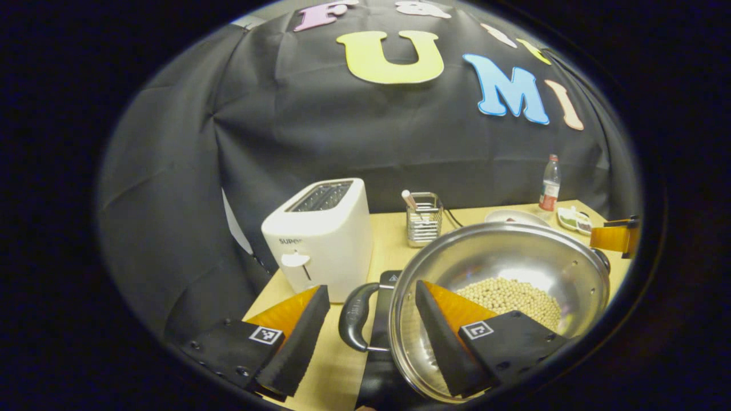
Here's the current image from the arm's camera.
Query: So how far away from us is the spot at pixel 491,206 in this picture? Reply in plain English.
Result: The range from the camera to the spot at pixel 491,206 is 53.5 cm.
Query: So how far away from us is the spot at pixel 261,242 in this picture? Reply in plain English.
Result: The range from the camera to the spot at pixel 261,242 is 65.2 cm.
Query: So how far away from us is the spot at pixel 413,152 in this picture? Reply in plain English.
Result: The range from the camera to the spot at pixel 413,152 is 49.9 cm.
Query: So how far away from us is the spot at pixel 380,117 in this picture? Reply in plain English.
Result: The range from the camera to the spot at pixel 380,117 is 46.0 cm.
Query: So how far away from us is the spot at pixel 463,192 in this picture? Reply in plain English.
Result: The range from the camera to the spot at pixel 463,192 is 54.0 cm.
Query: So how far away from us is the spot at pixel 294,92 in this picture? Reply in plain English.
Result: The range from the camera to the spot at pixel 294,92 is 42.1 cm.
